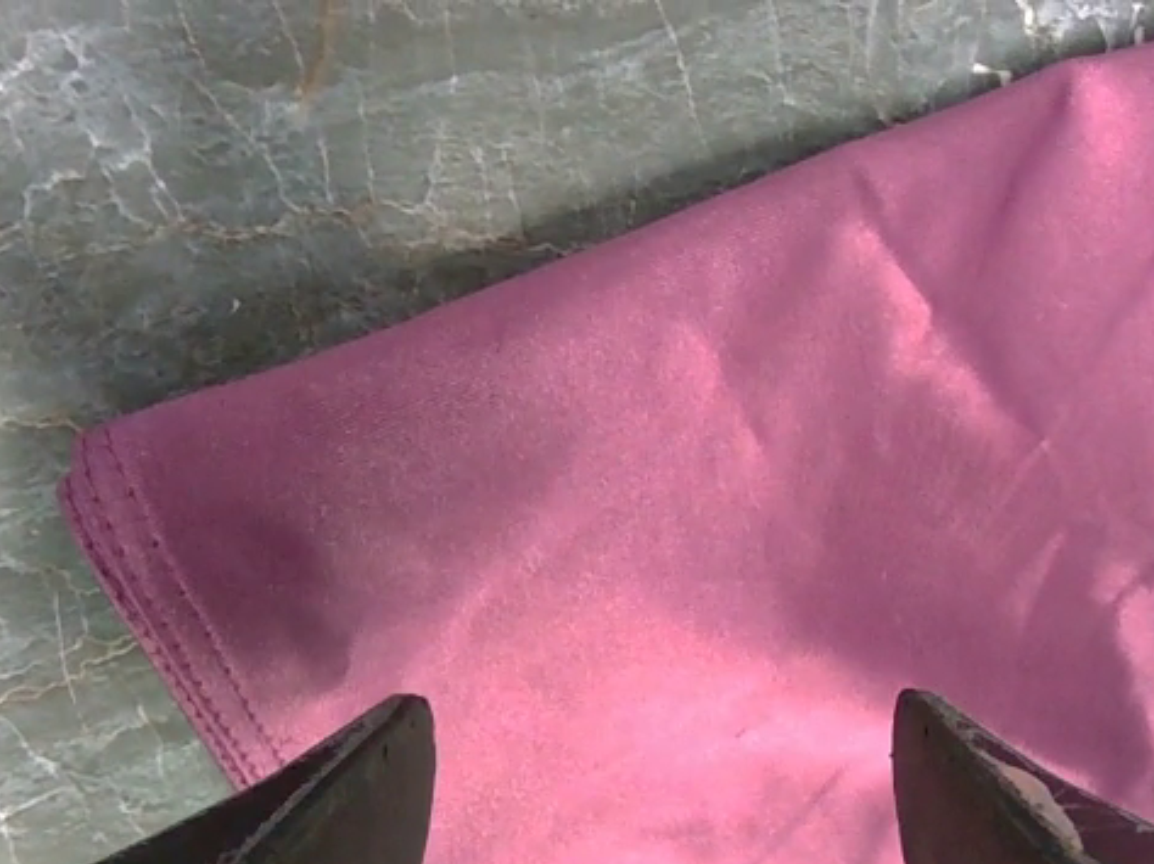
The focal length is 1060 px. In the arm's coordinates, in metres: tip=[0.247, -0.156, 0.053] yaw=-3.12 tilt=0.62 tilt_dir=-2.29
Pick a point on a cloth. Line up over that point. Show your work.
Cloth: pixel (865, 439)
Going straight down, the gripper lands at: (554, 603)
Gap right in the picture ~ 0.062 m
Gap up in the picture ~ 0.021 m
Picture right, in the arm's axes = (cos(yaw), sin(yaw)) = (cos(-3.12), sin(-3.12)) = (-1.000, -0.022)
Picture up, in the arm's axes = (-sin(yaw), cos(yaw)) = (0.022, -1.000)
Move = gap right * picture right + gap up * picture up = 0.062 * (-1.000, -0.022) + 0.021 * (0.022, -1.000) = (-0.062, -0.022) m
New position = tip + move = (0.247, -0.156) + (-0.062, -0.022) = (0.185, -0.178) m
Length of the move = sqrt((-0.062)**2 + (-0.022)**2) = 0.066 m
Lined up already (within 0.02 m)? 0.066 >= 0.02, so no
